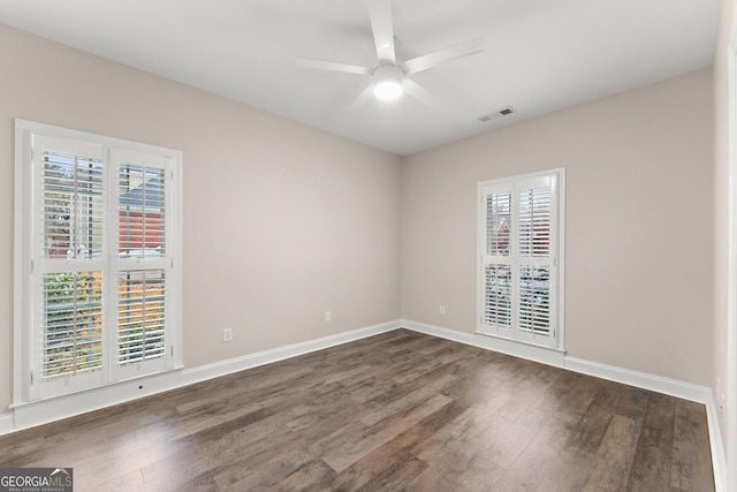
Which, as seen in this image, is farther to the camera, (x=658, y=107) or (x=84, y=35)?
(x=658, y=107)

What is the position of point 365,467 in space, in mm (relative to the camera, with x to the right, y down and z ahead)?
(-16, 1264, 1812)

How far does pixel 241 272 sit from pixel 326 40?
224 centimetres

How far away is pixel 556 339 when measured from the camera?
3357 mm

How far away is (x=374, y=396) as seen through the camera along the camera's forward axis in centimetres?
266

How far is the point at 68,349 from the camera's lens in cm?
230

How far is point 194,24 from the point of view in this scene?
2131 millimetres

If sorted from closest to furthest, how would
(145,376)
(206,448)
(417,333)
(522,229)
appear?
(206,448) → (145,376) → (522,229) → (417,333)

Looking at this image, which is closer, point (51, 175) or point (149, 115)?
point (51, 175)

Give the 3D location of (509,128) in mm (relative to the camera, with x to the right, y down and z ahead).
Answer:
(1681, -1400, 3777)

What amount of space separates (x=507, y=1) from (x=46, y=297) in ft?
11.8

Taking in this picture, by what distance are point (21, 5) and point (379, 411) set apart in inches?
140

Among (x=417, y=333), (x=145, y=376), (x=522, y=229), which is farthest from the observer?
(x=417, y=333)

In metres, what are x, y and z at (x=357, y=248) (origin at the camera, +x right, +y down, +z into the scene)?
(-0.15, 0.03, 4.43)

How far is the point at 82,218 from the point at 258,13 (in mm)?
1942

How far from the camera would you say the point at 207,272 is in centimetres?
303

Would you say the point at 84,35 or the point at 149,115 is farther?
the point at 149,115

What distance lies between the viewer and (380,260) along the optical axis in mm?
4754

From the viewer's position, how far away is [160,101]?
2.76m

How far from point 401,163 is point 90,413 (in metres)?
4.55

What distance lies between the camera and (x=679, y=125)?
268 cm

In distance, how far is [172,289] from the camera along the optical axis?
2.80 metres

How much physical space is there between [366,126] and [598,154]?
2456 millimetres
